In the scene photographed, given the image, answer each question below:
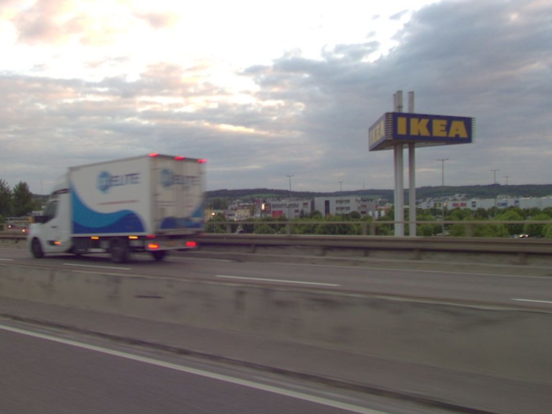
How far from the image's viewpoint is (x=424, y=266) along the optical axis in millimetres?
14110

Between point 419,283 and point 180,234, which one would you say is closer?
point 419,283

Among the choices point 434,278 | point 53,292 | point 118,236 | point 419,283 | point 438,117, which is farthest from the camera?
point 438,117

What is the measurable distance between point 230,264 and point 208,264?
0.65 meters

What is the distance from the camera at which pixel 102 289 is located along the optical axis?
760 cm

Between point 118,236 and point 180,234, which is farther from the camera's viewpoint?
point 118,236

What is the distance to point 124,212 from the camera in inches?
595

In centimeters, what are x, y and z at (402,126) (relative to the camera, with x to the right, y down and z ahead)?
(1433, -905, 6544)

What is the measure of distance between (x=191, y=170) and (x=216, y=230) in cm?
183

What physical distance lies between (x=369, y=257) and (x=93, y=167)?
860cm

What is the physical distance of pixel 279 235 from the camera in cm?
1685

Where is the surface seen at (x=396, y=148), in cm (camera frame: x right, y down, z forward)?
(1448, -702, 6960)

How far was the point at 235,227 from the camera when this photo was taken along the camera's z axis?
15.3m

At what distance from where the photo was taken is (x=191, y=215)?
1363cm

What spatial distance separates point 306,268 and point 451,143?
200 ft

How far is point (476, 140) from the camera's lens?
70.9 m

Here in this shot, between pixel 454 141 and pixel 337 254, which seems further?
pixel 454 141

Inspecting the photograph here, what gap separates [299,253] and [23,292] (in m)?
9.44

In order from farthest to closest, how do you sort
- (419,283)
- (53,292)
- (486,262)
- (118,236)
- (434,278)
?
(118,236) > (486,262) > (434,278) > (419,283) > (53,292)

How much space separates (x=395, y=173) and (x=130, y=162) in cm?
5780

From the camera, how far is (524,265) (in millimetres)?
13064

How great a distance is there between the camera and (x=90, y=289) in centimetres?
771

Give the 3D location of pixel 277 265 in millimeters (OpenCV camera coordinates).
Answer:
(18, 1620, 15404)
